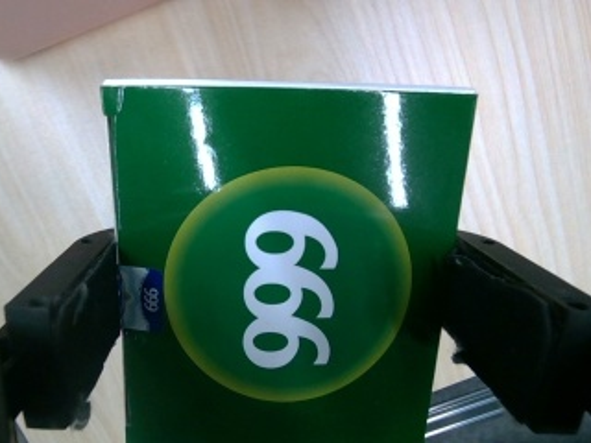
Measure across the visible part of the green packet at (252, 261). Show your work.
True size ≈ 6.6 cm
Edges: (120, 261), (440, 261)
Apparent size = 440 - 120 = 320 px
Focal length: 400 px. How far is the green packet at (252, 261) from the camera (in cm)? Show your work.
Distance from the camera = focal length · true size / apparent size = 400 · 6.6 / 320 = 8.2 cm
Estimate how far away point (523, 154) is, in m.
0.25
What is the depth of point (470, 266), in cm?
7.9
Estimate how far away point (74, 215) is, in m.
0.24
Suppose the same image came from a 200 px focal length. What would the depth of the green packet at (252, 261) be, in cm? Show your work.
Distance from the camera = focal length · true size / apparent size = 200 · 6.6 / 320 = 4.1 cm
